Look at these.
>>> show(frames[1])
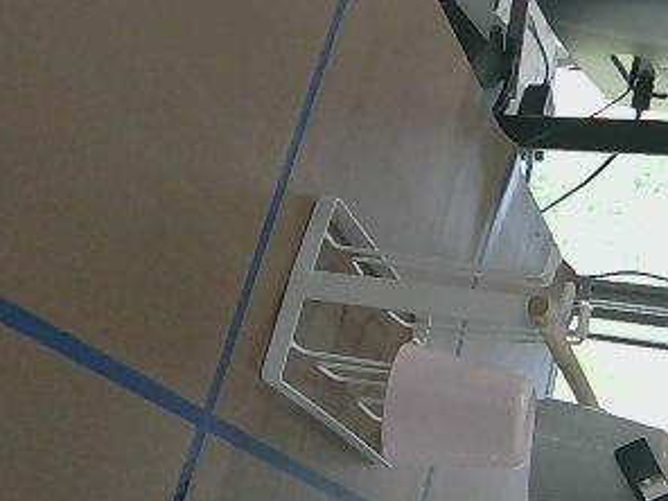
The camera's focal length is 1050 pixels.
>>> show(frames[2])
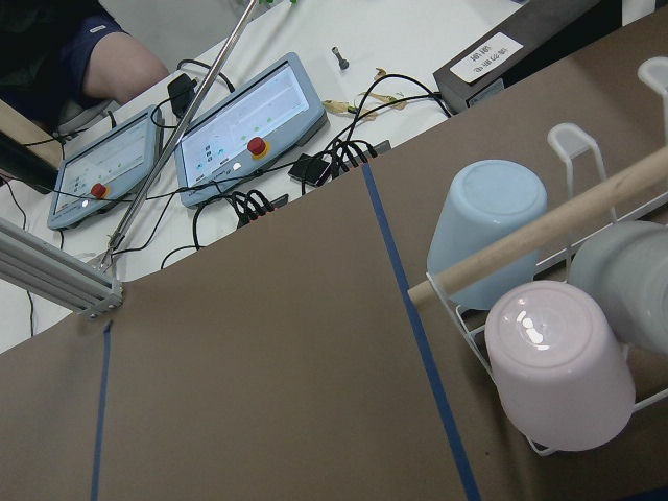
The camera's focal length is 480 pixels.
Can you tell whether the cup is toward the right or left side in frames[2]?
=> Right.
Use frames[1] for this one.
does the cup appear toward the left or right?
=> Right.
